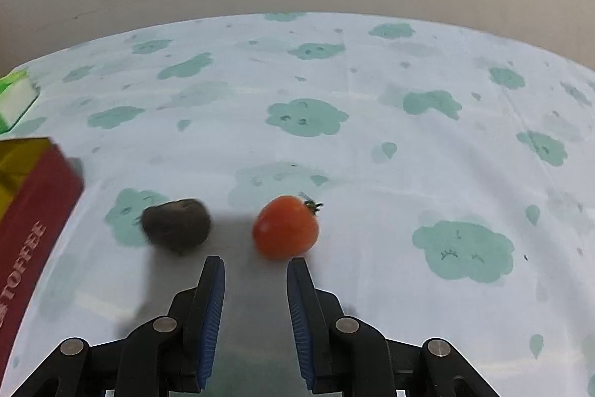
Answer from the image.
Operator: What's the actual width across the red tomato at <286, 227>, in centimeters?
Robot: 3.3 cm wide.
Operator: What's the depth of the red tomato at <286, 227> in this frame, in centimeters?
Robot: The red tomato at <286, 227> sits about 15.0 cm away.
